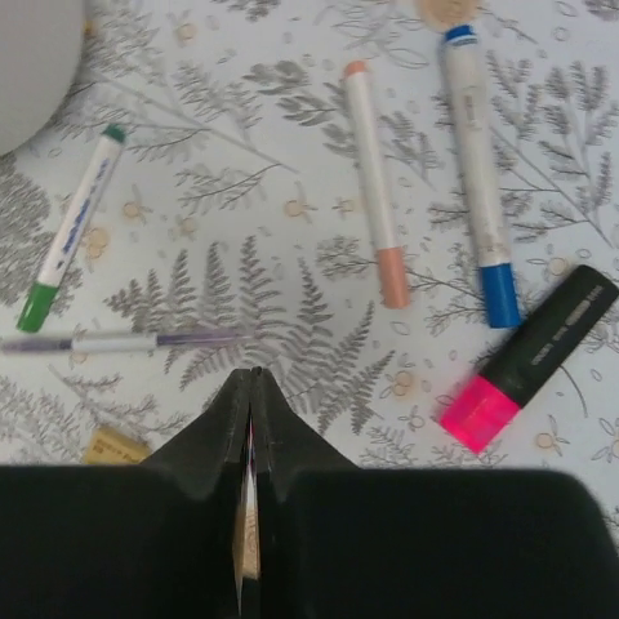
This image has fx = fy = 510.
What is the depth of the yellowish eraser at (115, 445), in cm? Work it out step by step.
Actual size ≈ 3.1 cm
Opposite edges: (89, 445), (146, 445)
Apparent size = 146 - 89 = 57 px
Depth = focal length * actual size / apparent size = 510 * 3.1 / 57 = 27.7 cm
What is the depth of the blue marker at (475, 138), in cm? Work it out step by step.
Actual size ≈ 14.3 cm
Opposite edges: (458, 26), (505, 327)
Apparent size = sqrt((505 - 458)^2 + (327 - 26)^2) = 305 px
Depth = focal length * actual size / apparent size = 510 * 14.3 / 305 = 23.9 cm
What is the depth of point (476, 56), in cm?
23.4
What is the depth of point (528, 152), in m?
0.25
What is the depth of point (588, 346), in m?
0.25
